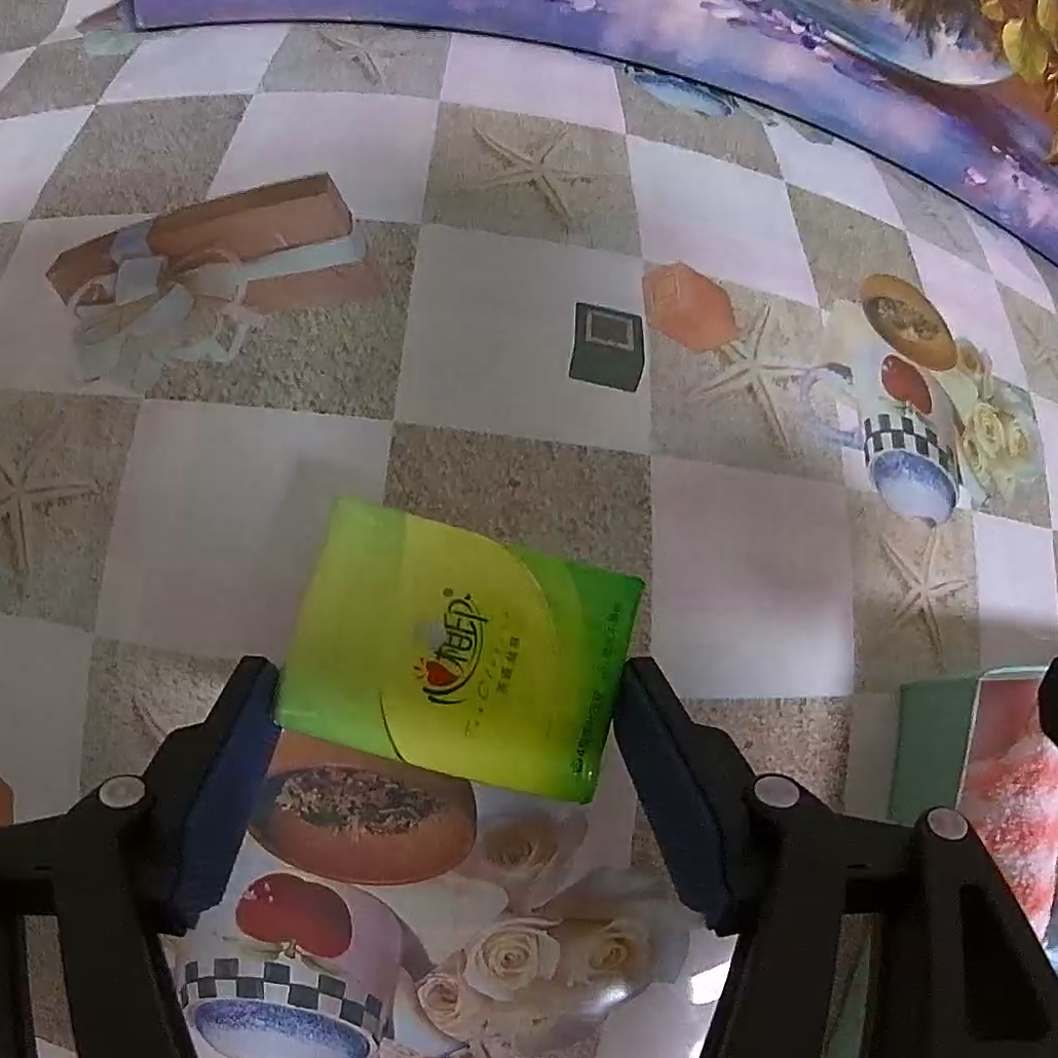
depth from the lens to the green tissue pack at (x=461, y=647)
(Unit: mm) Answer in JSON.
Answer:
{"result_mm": 112}
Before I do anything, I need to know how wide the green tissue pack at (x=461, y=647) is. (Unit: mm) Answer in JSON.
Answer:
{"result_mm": 62}
